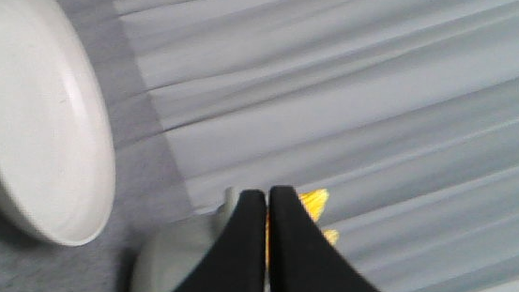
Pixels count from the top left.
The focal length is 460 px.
1. Which direction, left or right, aligns the end effector with the white plate at (45,161)?
left
2. how far in front of the tool tip is the white plate at (45,161), along the approach
about 20.0 centimetres
